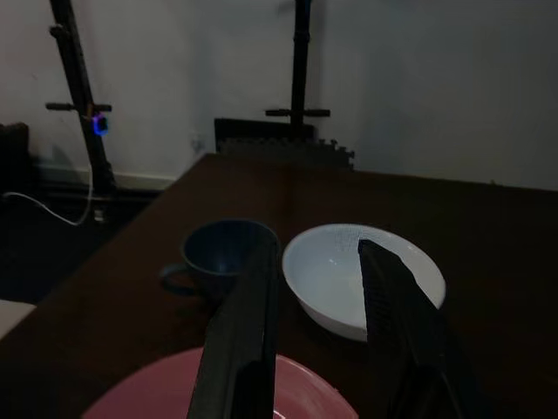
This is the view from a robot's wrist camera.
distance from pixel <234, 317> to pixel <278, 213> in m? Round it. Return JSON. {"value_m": 0.44}
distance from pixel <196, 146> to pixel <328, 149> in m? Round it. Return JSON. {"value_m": 0.59}
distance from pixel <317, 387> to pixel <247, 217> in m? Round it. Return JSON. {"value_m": 0.29}
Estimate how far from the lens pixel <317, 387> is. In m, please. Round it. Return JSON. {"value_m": 0.23}
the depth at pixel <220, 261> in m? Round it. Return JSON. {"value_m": 0.34}
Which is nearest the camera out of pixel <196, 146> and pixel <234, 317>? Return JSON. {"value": "pixel <234, 317>"}
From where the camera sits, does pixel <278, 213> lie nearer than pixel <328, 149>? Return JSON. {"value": true}
